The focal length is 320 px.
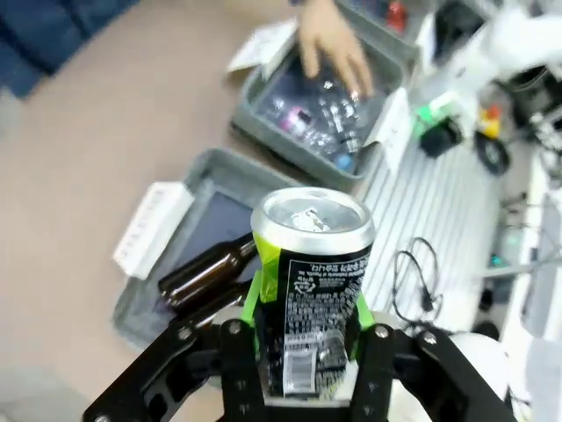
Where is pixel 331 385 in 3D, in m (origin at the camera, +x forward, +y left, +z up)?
(0.127, -0.026, -0.075)

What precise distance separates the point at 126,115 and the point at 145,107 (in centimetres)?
3.6

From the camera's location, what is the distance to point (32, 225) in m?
0.375

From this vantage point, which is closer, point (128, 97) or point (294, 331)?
point (294, 331)

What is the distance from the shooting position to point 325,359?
0.125 metres

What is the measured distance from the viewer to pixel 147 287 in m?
0.407

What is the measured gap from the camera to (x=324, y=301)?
11.4 cm

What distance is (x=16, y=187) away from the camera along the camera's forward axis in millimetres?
375

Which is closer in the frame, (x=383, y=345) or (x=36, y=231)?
(x=383, y=345)

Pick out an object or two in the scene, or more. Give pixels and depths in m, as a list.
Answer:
- black-silver can (312, 290): 0.112 m

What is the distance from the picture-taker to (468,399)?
0.068 meters

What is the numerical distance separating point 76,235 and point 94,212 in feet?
0.143

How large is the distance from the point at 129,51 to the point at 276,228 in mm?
589

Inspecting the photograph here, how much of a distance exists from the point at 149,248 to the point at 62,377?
239mm

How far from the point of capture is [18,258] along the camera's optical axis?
355 mm

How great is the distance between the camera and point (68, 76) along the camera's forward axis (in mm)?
456

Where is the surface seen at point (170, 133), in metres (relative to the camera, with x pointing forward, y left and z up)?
(0.498, 0.171, 0.141)

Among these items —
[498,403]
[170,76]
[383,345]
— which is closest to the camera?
[498,403]
